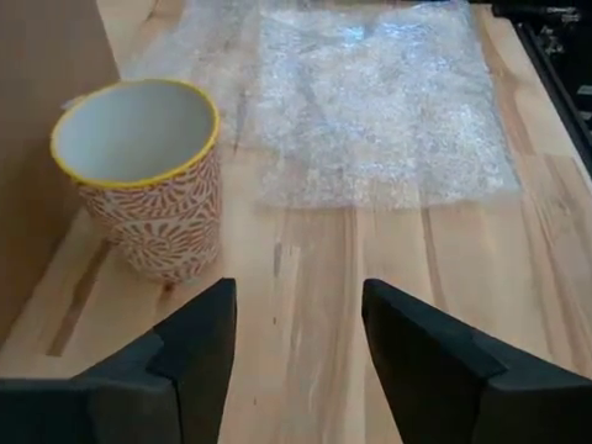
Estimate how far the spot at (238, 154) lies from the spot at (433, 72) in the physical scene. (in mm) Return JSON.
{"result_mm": 222}

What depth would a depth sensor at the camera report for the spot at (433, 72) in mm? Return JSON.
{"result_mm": 406}

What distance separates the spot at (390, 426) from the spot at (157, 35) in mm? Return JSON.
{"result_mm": 425}

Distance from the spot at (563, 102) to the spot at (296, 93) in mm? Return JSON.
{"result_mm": 247}

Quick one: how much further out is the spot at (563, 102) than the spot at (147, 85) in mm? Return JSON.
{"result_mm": 171}

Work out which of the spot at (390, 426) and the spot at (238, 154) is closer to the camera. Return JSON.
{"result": "spot at (390, 426)"}

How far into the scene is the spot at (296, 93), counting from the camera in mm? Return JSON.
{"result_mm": 374}

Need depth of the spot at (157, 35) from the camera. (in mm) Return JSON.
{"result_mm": 423}

